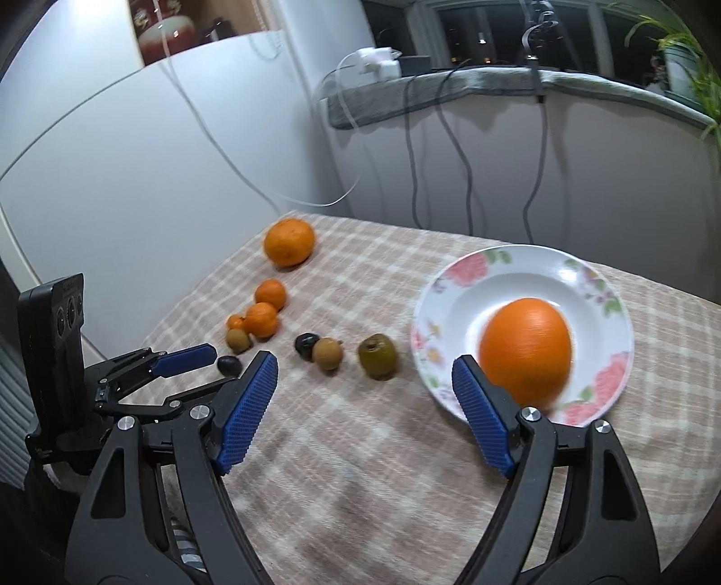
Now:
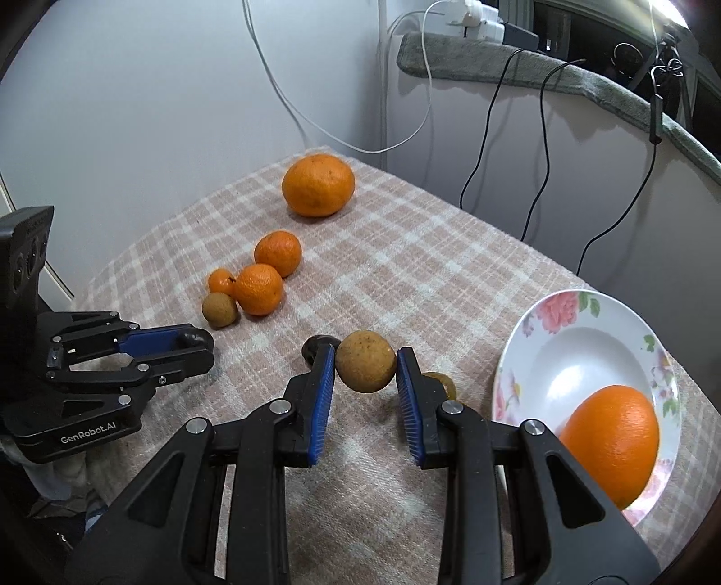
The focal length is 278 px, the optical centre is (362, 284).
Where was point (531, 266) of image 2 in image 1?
[458, 248]
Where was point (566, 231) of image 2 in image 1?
[507, 210]
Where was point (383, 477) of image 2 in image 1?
[359, 414]
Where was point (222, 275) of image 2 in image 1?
[235, 318]
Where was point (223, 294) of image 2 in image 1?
[238, 329]
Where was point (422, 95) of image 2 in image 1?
[358, 143]
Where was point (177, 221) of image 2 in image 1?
[194, 295]
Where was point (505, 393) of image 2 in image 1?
[423, 331]
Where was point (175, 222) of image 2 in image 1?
[192, 296]
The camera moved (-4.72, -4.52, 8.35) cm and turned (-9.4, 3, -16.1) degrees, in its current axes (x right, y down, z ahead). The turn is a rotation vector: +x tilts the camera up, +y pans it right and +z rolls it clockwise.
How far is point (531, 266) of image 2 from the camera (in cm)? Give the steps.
Same point in image 1: (458, 248)
Lens distortion: too large to triangulate
Depth ≈ 22.4 cm
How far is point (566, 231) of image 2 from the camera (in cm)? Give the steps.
Same point in image 1: (507, 210)
Lens distortion: too large to triangulate
Depth ≈ 34.5 cm
